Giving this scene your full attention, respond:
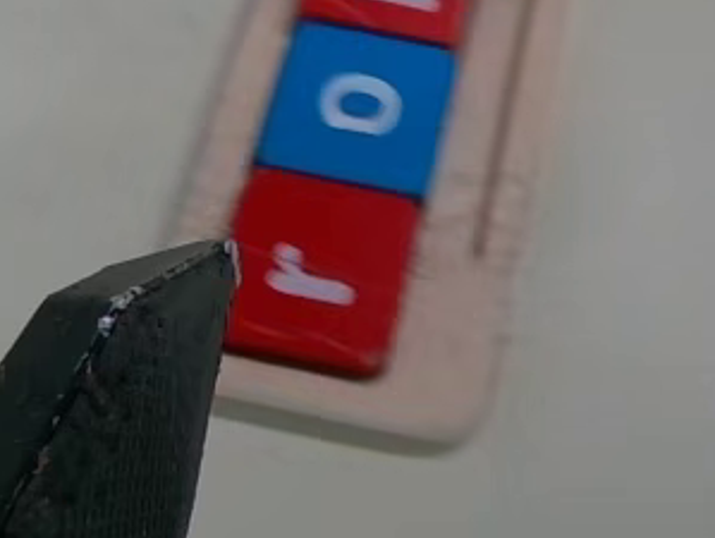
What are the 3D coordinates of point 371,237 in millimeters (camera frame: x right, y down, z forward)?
(3, -5, 163)

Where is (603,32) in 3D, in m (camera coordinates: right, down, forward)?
(0.049, -0.048, 0.183)

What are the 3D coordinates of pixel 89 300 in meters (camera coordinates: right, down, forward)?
(-0.021, 0.002, 0.078)

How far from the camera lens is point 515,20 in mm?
181

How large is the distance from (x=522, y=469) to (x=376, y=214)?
0.050m

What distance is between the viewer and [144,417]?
80 millimetres

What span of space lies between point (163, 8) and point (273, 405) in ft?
0.269

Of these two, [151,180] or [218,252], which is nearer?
[218,252]

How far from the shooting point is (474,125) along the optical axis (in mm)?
173

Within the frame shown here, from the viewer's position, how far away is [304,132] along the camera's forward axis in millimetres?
168

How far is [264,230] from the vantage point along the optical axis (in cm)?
16.3

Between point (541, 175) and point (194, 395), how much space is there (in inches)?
3.86

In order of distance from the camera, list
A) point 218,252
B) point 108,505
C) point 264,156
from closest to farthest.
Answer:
1. point 108,505
2. point 218,252
3. point 264,156

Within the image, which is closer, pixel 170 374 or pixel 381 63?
pixel 170 374

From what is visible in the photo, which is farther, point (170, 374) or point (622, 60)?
point (622, 60)

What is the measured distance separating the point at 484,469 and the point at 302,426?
30 mm

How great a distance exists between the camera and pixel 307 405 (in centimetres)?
15.7

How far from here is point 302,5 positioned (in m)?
0.177

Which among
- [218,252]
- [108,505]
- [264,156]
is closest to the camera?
[108,505]

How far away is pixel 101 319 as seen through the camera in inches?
2.96

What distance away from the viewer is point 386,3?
0.177m
